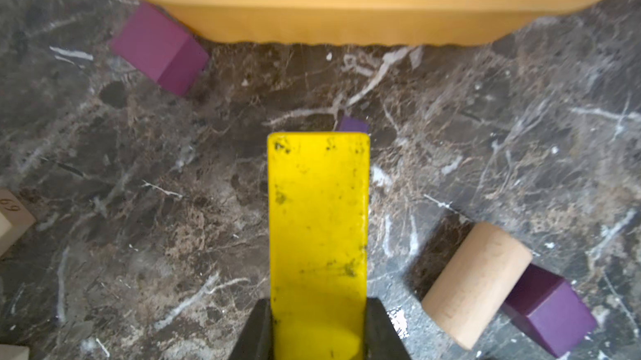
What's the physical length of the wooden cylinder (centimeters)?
Approximately 6 cm.
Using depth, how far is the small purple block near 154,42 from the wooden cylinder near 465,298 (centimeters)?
They're about 20 cm apart.
